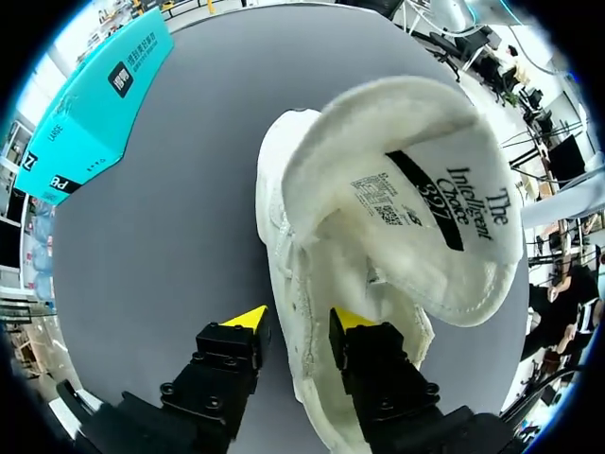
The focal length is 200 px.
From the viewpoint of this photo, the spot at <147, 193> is 18.4 cm away.
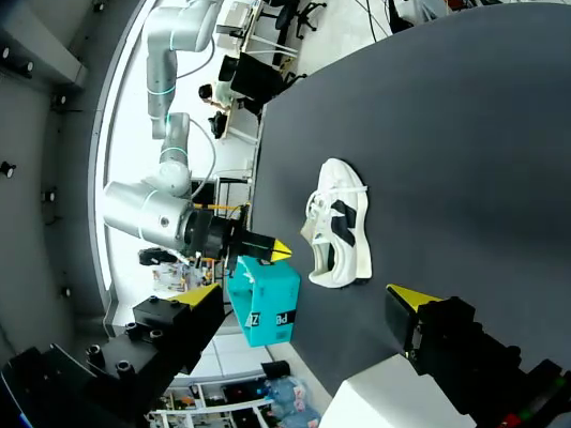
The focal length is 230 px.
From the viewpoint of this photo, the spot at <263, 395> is 207.4 cm away.
